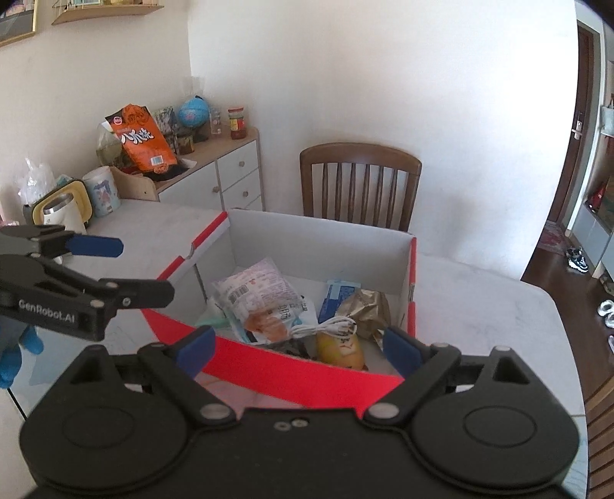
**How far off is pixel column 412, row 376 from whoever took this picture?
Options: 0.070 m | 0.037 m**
0.070 m

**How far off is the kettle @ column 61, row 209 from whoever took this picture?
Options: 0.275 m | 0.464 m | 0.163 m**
0.464 m

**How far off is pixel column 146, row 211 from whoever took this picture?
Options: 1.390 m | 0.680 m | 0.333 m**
0.680 m

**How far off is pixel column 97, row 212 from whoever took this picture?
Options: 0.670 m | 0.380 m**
0.670 m

